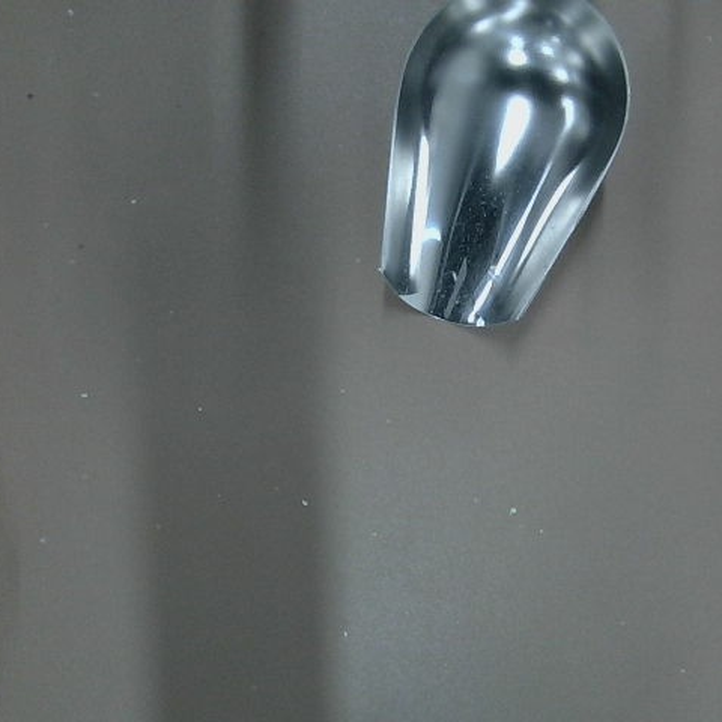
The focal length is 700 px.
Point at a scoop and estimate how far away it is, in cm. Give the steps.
Position in the image: (512, 109)
Edges: (393, 148), (605, 171)
Size in pixels = sqrt((605 - 393)**2 + (171 - 148)**2) = 213 px
Actual size ~ 9.3 cm
Distance from the camera = focal length * actual size / size in pixels = 700 * 9.3 / 213 = 30.6 cm
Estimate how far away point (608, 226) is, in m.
0.334
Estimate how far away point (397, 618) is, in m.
0.346
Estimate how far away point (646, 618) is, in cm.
34.9
